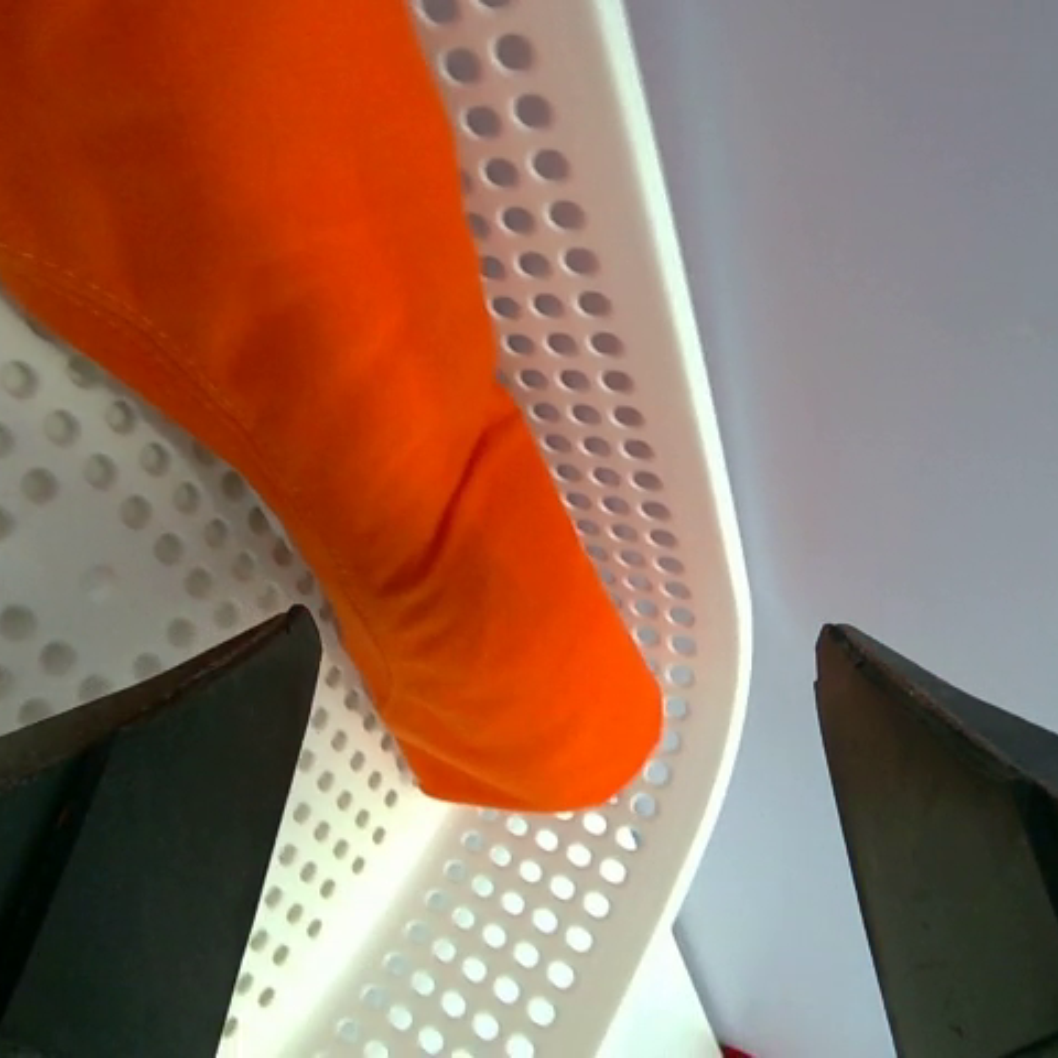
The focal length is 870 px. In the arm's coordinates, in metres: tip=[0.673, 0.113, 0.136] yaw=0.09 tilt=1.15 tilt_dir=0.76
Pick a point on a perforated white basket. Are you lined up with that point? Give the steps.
Perforated white basket: at (80, 549)
Spot straight below the gripper: (201, 549)
Error right in the picture: about -0.026 m
Error up in the picture: about 0.005 m
Picture right, in the arm's axes = (cos(yaw), sin(yaw)) = (cos(0.09), sin(0.09)) = (0.996, 0.090)
Picture up, in the arm's axes = (-sin(yaw), cos(yaw)) = (-0.090, 0.996)
Move = error right * picture right + error up * picture up = -0.026 * (0.996, 0.090) + 0.005 * (-0.090, 0.996) = (-0.026, 0.003) m
Target = tip + move = (0.673, 0.113) + (-0.026, 0.003) = (0.647, 0.116) m
Length of the move = sqrt((-0.026)^2 + 0.003^2) = 0.026 m
Lined up (within 0.02 m)? 0.026 >= 0.02, so no
